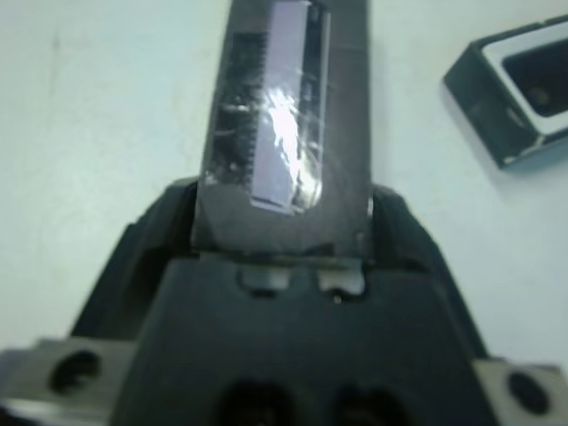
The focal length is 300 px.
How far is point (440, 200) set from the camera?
12.2cm

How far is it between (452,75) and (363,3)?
0.167ft

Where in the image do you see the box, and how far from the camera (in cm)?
(482, 117), 12.5 cm

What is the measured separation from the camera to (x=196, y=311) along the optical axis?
49 millimetres

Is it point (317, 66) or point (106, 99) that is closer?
point (317, 66)

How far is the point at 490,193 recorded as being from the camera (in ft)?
0.41

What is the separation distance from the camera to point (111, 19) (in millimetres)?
139

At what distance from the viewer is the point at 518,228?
121 mm

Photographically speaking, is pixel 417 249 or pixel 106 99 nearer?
pixel 417 249

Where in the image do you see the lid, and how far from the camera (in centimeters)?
[284,158], 9.8 centimeters

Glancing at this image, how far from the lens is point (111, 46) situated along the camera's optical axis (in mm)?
135

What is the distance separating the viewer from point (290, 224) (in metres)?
0.09

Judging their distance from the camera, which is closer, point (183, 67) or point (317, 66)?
point (317, 66)

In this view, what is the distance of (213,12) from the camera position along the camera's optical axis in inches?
5.63

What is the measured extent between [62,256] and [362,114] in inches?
4.65

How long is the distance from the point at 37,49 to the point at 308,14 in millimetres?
122

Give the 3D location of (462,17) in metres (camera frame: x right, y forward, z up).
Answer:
(0.090, 0.151, 0.099)

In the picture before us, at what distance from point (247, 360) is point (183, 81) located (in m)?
0.12

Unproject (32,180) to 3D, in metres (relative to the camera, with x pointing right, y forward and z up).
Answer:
(-0.098, 0.116, 0.013)
